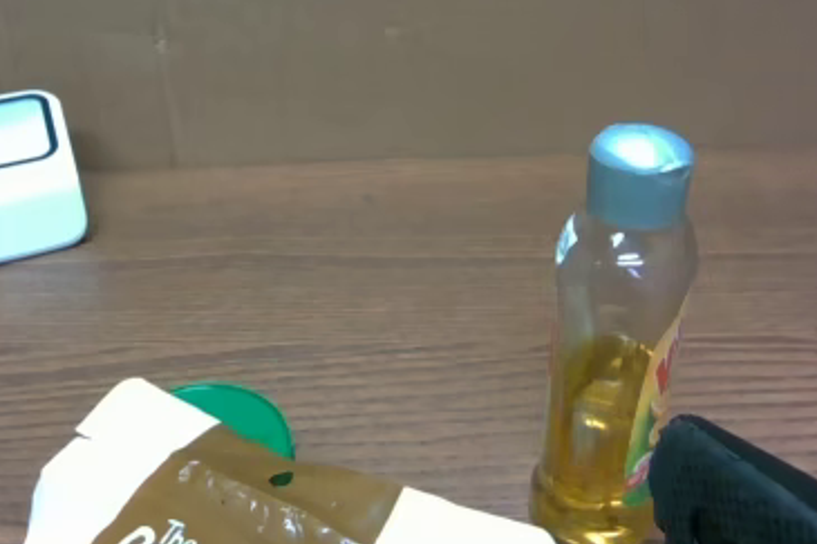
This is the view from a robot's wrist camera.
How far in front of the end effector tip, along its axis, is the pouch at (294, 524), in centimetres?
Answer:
6.5 centimetres.
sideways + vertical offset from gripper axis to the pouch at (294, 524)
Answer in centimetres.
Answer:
Left by 0.4 centimetres and down by 9.0 centimetres.
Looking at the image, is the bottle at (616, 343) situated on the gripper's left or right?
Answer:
Right.
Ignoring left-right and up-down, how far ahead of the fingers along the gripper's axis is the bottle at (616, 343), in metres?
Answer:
0.128 metres.
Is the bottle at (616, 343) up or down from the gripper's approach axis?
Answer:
Down.
